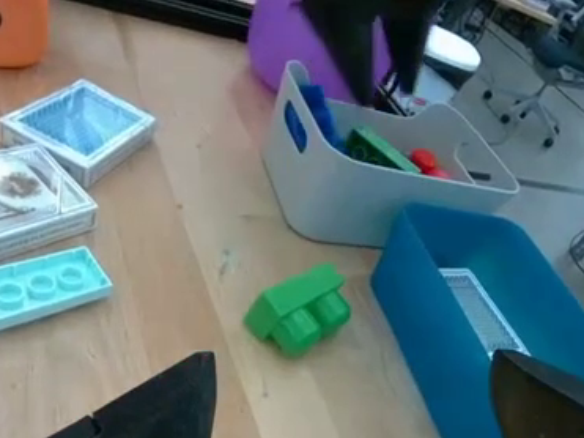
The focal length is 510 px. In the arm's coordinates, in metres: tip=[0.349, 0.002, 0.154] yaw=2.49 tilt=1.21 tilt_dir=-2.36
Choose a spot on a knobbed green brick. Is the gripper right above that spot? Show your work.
Knobbed green brick: pixel (299, 309)
Going straight down, the gripper lands: below the image
Offset right in the image ≈ 0.032 m
Offset up in the image ≈ 0.145 m
Image right, in the arm's axes = (cos(yaw), sin(yaw)) = (cos(2.49), sin(2.49)) = (-0.795, 0.606)
Image up, in the arm's axes = (-sin(yaw), cos(yaw)) = (-0.606, -0.795)
Move = offset right * image right + offset up * image up = 0.032 * (-0.795, 0.606) + 0.145 * (-0.606, -0.795) = (-0.113, -0.096) m
New position = tip + move = (0.349, 0.002) + (-0.113, -0.096) = (0.236, -0.094) m
Length of the move = sqrt((-0.113)^2 + (-0.096)^2) = 0.148 m
Lined up (within 0.02 m)? 0.148 >= 0.02, so no
